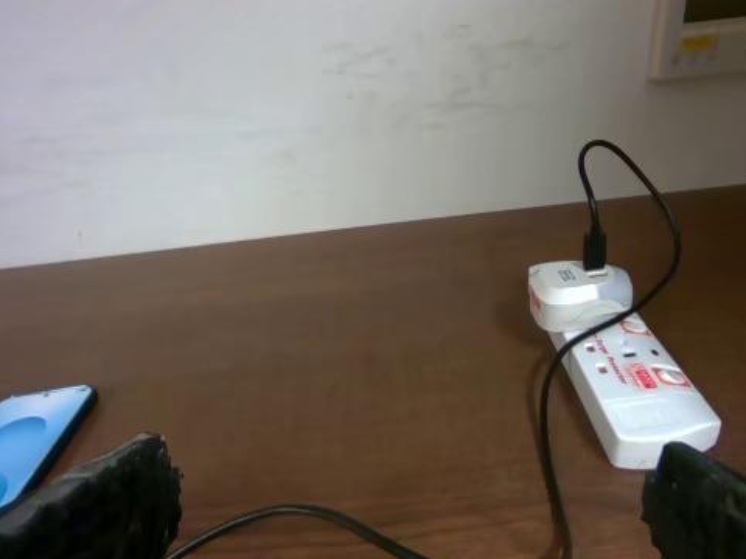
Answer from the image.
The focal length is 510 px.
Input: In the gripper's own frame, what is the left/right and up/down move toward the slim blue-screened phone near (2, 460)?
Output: left 27.0 centimetres / down 17.1 centimetres
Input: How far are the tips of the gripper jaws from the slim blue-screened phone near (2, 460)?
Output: ~36.2 centimetres
